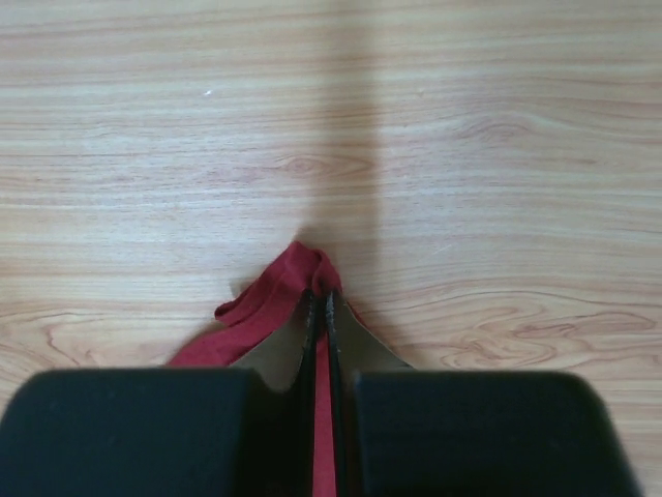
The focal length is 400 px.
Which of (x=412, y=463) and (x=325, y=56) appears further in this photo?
(x=325, y=56)

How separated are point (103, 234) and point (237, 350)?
0.223 feet

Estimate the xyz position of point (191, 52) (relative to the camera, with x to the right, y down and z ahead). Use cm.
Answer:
(-4.0, -5.8, 11.8)

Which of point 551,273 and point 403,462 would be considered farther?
point 551,273

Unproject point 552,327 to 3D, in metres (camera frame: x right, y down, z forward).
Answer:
(0.090, 0.032, 0.158)

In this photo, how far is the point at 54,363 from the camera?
0.578 feet

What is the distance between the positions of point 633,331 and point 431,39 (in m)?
0.138

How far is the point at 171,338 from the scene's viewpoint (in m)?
0.167

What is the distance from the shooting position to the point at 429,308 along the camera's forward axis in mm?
156

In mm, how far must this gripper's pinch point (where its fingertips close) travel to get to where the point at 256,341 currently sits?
35

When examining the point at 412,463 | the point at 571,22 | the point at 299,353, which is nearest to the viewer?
the point at 412,463

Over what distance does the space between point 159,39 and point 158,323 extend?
0.106 meters

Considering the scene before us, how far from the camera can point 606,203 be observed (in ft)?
0.440

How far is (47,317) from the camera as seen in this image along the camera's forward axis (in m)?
0.165

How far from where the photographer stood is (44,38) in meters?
0.118

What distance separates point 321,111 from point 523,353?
0.126 meters

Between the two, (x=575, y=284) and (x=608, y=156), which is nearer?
(x=608, y=156)

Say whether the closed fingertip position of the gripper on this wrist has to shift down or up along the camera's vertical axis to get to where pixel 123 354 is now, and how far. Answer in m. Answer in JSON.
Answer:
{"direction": "down", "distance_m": 0.026}

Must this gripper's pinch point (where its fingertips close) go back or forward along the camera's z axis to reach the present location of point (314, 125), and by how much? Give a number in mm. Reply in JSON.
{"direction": "back", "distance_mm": 23}

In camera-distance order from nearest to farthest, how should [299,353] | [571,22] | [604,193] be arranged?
[299,353]
[571,22]
[604,193]

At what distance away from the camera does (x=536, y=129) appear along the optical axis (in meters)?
0.124

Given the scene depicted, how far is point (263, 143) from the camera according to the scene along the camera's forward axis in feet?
0.425

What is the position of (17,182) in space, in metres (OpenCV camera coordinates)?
(-0.108, -0.022, 0.139)

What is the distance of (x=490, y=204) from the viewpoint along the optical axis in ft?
0.446

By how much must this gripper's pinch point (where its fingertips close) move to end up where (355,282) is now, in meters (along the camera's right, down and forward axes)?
(0.012, -0.007, 0.003)

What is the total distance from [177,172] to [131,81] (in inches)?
1.20

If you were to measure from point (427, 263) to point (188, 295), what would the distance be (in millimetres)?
93
